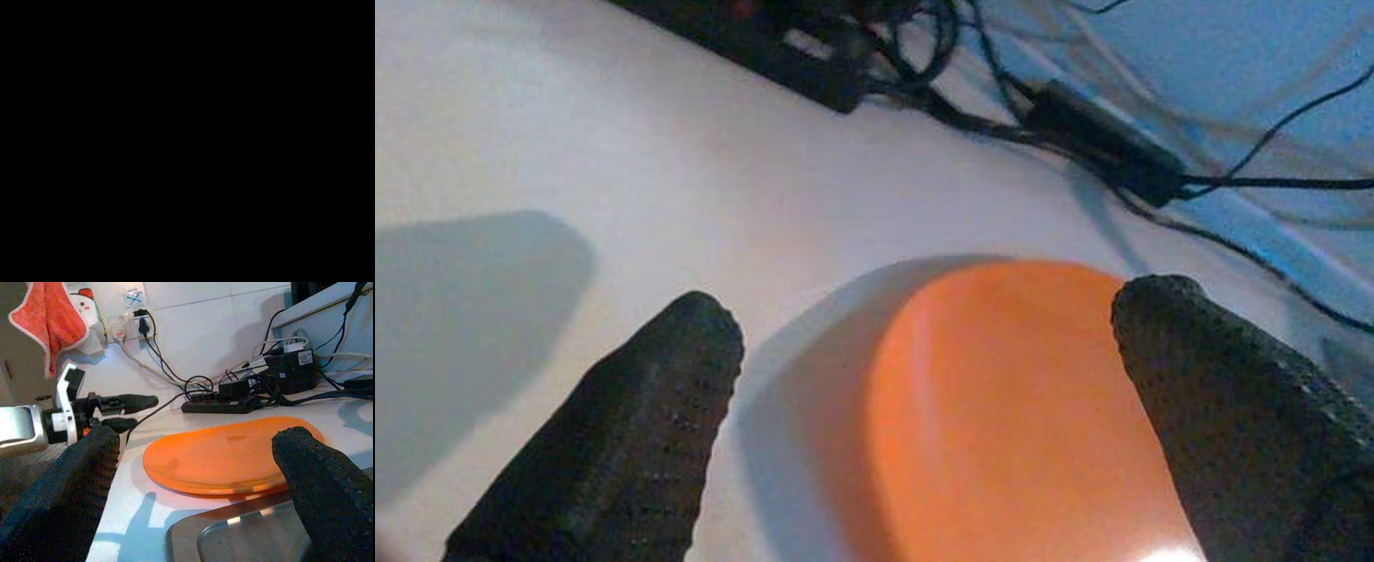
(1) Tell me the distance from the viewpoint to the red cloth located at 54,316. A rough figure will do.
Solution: 25 in
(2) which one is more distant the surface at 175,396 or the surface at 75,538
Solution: The surface at 175,396
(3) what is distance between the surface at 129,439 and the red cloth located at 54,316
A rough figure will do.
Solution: 16 in
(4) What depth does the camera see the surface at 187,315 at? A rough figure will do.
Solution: 30 in
